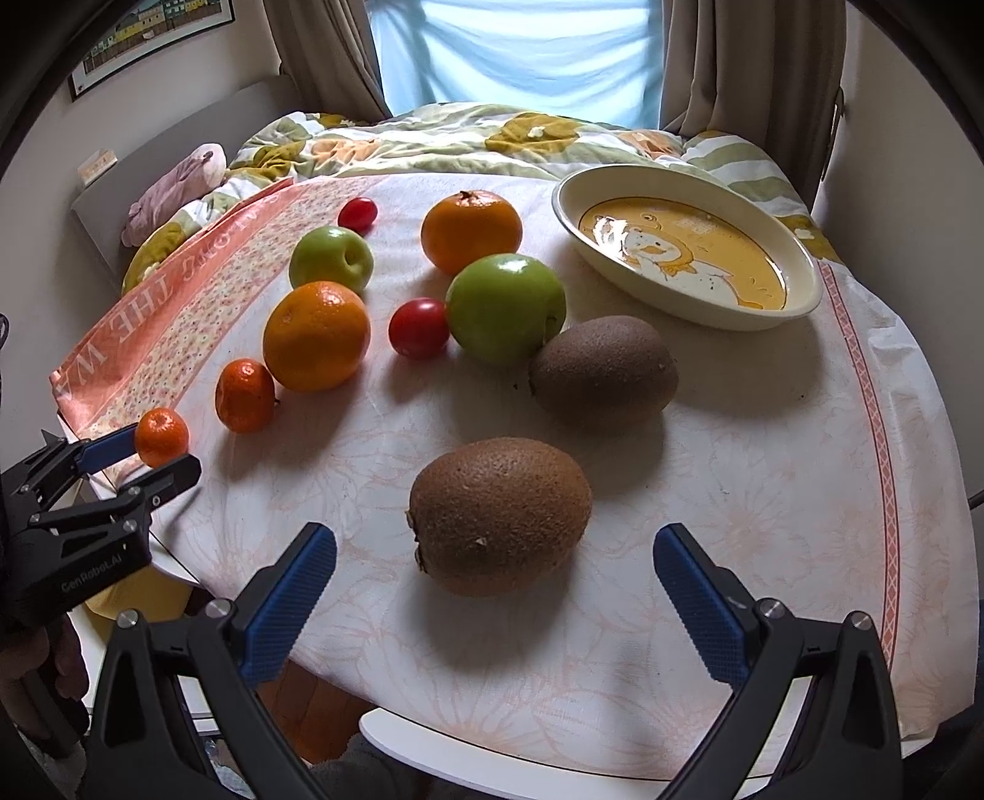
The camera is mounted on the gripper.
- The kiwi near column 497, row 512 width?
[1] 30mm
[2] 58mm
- [2]
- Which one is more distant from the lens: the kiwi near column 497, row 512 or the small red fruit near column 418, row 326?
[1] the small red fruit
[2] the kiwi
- [1]
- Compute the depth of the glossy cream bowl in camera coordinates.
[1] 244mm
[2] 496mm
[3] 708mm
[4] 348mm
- [1]
